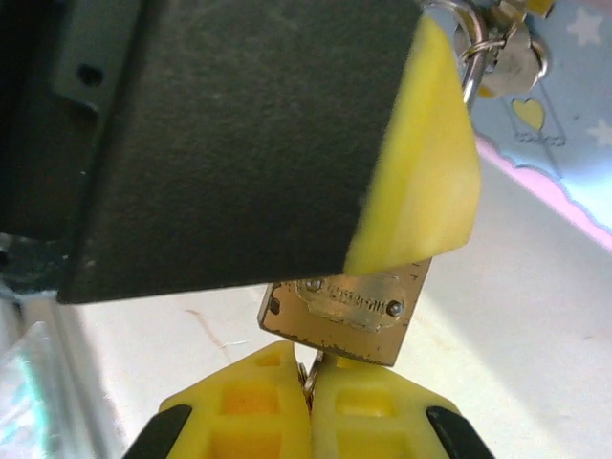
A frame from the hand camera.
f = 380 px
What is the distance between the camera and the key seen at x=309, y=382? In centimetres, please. The key seen at x=309, y=382 is at a depth of 7.3 centimetres.
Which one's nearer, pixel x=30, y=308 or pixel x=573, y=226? Between pixel x=30, y=308 and pixel x=573, y=226, the one closer to the camera is pixel x=573, y=226.
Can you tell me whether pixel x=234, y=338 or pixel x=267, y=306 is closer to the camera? From the camera's viewpoint, the closer of pixel x=234, y=338 and pixel x=267, y=306 is pixel x=267, y=306.
